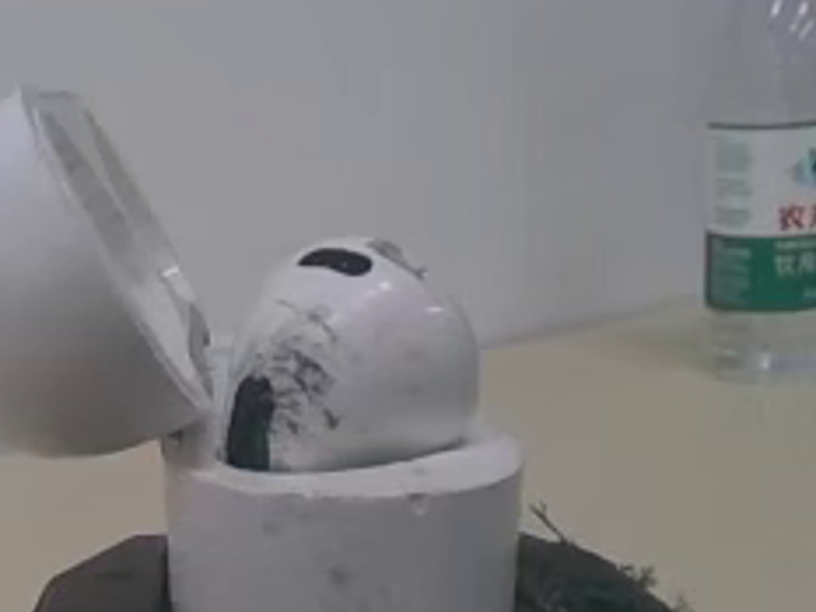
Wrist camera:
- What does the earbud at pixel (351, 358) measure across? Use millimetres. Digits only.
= 14
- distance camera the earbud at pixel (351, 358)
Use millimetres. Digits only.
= 75
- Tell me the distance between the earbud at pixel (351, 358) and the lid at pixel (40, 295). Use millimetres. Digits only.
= 17
